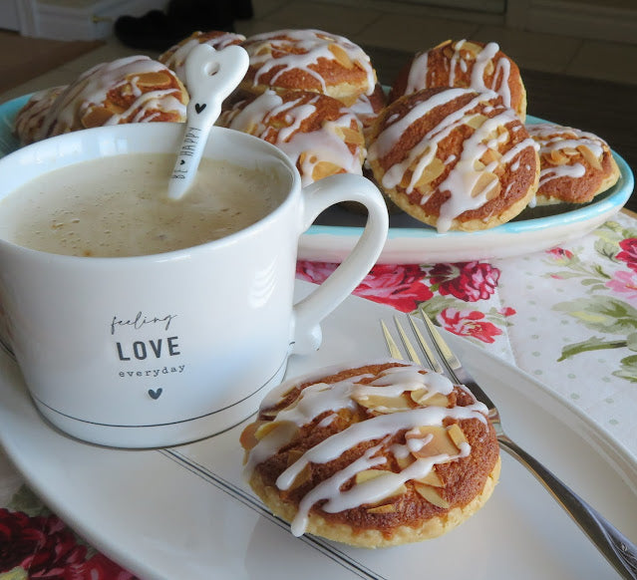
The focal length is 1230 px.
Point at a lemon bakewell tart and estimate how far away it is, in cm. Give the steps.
Pixel: (372, 454)
Endpoints: (244, 448), (497, 456)
Apparent size = sqrt((497 - 244)^2 + (456 - 448)^2) = 253 px
Real size: about 8.2 cm
Depth = focal length * real size / apparent size = 1230 * 8.2 / 253 = 39.9 cm
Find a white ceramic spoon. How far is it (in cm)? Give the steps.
Pixel: (204, 106)
Endpoints: (174, 197), (224, 48)
Apparent size = sqrt((224 - 174)^2 + (197 - 48)^2) = 157 px
Real size: about 5.9 cm
Depth = focal length * real size / apparent size = 1230 * 5.9 / 157 = 46.2 cm
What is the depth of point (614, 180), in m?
0.630
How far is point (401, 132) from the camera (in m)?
0.596
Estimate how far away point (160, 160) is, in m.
0.470
